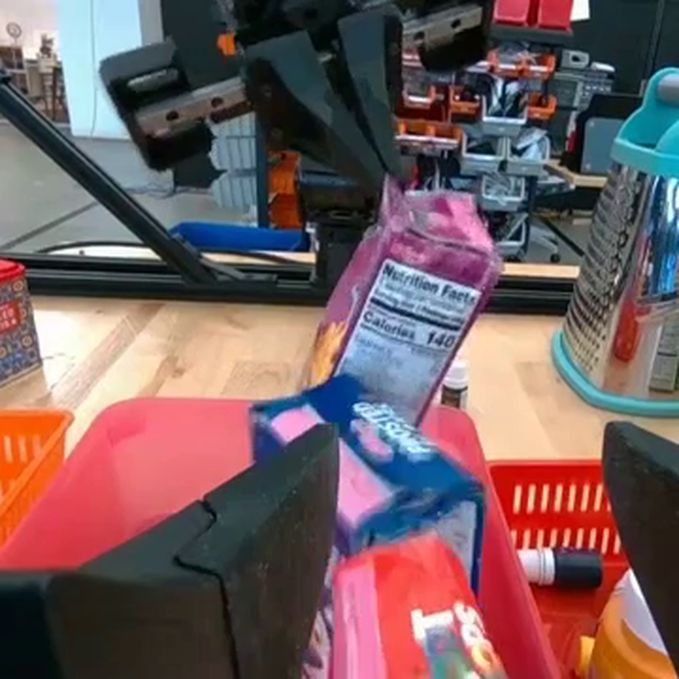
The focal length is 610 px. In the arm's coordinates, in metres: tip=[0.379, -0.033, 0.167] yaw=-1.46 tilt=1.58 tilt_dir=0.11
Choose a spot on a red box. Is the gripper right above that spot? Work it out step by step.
Red box: at (417, 632)
Going straight down, the gripper lands at: (456, 576)
Offset right in the image ≈ -0.008 m
Offset up in the image ≈ -0.013 m
Image right, in the arm's axes = (cos(yaw), sin(yaw)) = (cos(-1.46), sin(-1.46)) = (0.111, -0.994)
Image up, in the arm's axes = (-sin(yaw), cos(yaw)) = (0.994, 0.111)
Move = offset right × image right + offset up × image up = -0.008 × (0.111, -0.994) + (-0.013) × (0.994, 0.111) = (-0.014, 0.007) m
Target = tip + move = (0.379, -0.033) + (-0.014, 0.007) = (0.365, -0.026) m
Length of the move = √((-0.014)² + 0.007²) = 0.016 m
Lined up (within 0.02 m)? 0.016 < 0.02, so yes
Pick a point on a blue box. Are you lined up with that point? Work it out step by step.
Blue box: at (368, 449)
Going straight down, the gripper lands at: (456, 576)
Offset right in the image ≈ -0.020 m
Offset up in the image ≈ 0.035 m
Image right, in the arm's axes = (cos(yaw), sin(yaw)) = (cos(-1.46), sin(-1.46)) = (0.111, -0.994)
Image up, in the arm's axes = (-sin(yaw), cos(yaw)) = (0.994, 0.111)
Move = offset right × image right + offset up × image up = -0.020 × (0.111, -0.994) + 0.035 × (0.994, 0.111) = (0.033, 0.024) m
Target = tip + move = (0.379, -0.033) + (0.033, 0.024) = (0.412, -0.009) m
Length of the move = √(0.033² + 0.024²) = 0.041 m
Lined up (within 0.02 m)? 0.041 ≥ 0.02, so no
